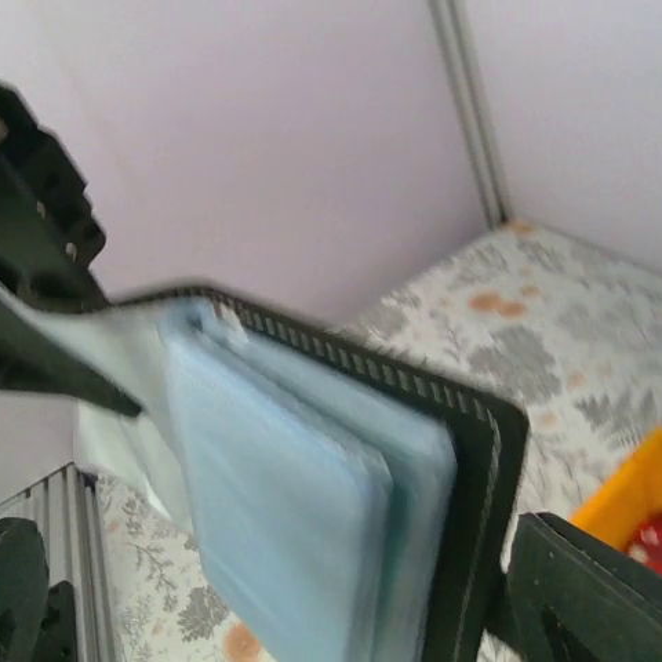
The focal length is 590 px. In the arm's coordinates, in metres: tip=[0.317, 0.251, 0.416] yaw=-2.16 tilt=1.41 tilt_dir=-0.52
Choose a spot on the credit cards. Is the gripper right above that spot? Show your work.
Credit cards: pixel (305, 510)
Spot straight below the gripper: below the picture
Error right in the picture ≈ 0.000 m
Error up in the picture ≈ 0.014 m
Picture right, in the arm's axes = (cos(yaw), sin(yaw)) = (cos(-2.16), sin(-2.16)) = (-0.556, -0.831)
Picture up, in the arm's axes = (-sin(yaw), cos(yaw)) = (0.831, -0.556)
Move = error right * picture right + error up * picture up = 0.000 * (-0.556, -0.831) + 0.014 * (0.831, -0.556) = (0.012, -0.008) m
Goal = tip + move = (0.317, 0.251) + (0.012, -0.008) = (0.329, 0.243) m
Length of the move = sqrt(0.012^2 + (-0.008)^2) = 0.014 m
Lined up (within 0.02 m)? 0.014 < 0.02, so yes
